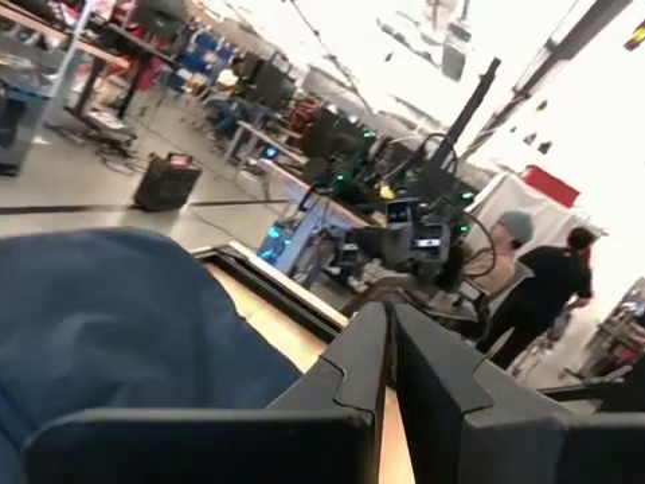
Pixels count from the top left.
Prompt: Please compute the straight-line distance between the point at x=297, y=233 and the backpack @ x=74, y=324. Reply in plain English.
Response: My estimate is 7.1 ft.

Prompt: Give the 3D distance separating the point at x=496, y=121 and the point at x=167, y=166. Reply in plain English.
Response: About 11.2 ft, straight-line.

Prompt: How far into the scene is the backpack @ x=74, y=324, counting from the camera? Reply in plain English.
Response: Around 1.2 ft.

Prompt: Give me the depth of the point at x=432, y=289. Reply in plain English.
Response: Close to 2.5 ft.

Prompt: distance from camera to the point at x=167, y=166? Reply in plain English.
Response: Estimated at 11.5 ft.

